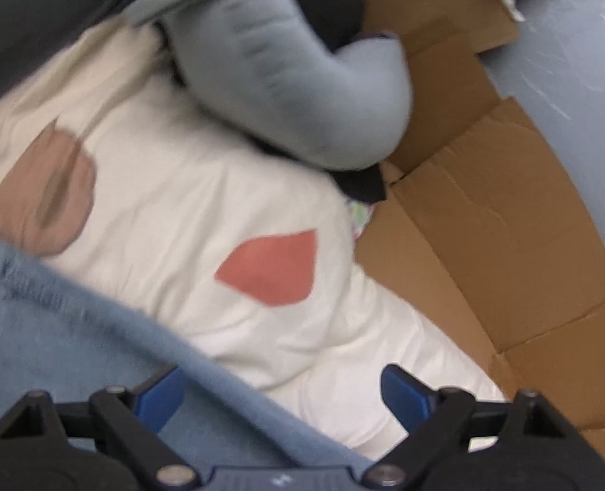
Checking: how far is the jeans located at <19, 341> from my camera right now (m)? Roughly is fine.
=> Estimated at 0.16m.
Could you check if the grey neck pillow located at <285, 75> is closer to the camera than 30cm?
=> Yes
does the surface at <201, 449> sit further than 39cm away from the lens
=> No
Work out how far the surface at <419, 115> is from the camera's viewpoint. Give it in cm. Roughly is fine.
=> It's about 42cm away.
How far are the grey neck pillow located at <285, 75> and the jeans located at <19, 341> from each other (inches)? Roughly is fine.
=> About 9in apart.
